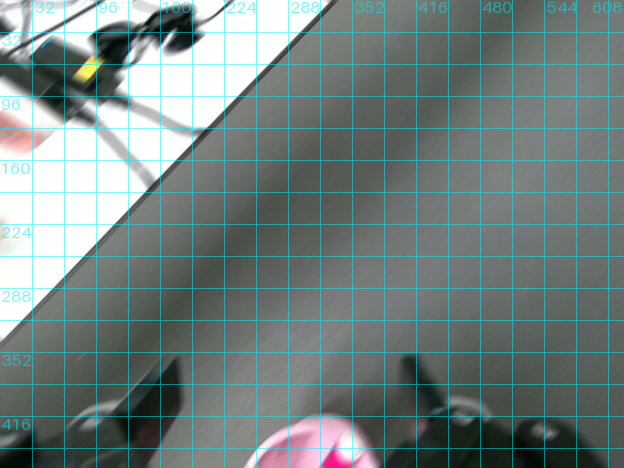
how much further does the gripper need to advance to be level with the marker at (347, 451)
40 millimeters.
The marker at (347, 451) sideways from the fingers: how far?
Right 28 millimeters.
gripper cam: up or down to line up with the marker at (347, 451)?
Down.
